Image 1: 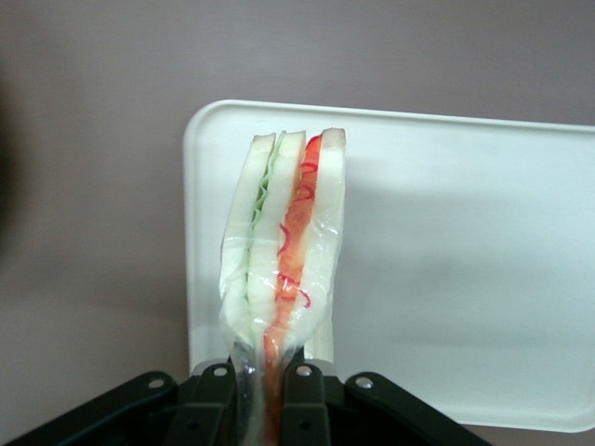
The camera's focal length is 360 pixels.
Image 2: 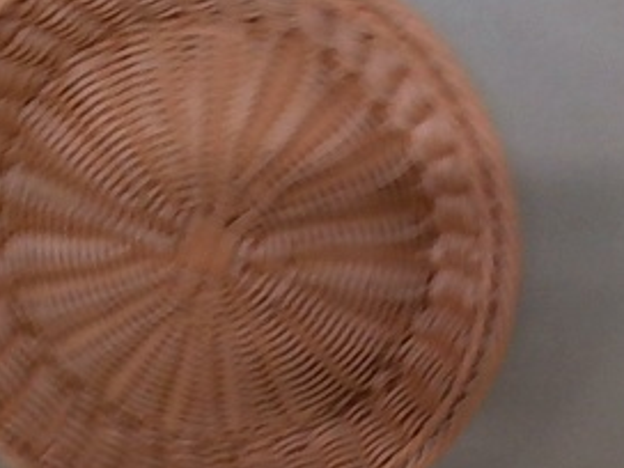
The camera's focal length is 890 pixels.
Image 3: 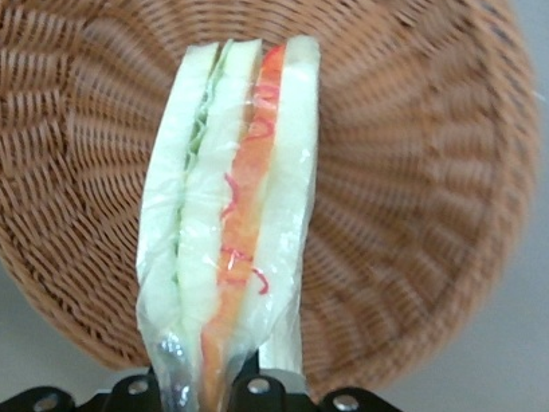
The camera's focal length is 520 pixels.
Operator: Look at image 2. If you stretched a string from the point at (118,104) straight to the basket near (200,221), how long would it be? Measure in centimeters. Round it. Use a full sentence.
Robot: The basket near (200,221) lies at a distance from the point at (118,104) of about 7 centimeters.
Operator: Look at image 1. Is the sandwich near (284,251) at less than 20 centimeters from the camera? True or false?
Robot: True.
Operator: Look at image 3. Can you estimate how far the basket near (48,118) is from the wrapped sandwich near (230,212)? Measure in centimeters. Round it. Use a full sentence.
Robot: The direct distance between the wrapped sandwich near (230,212) and the basket near (48,118) works out to 21 centimeters.
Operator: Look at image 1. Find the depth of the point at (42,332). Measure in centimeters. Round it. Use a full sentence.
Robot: The distance from the camera to the point at (42,332) is 33 centimeters.
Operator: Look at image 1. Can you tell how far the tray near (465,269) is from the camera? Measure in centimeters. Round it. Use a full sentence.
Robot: From the look of it, the tray near (465,269) is 30 centimeters from the camera.
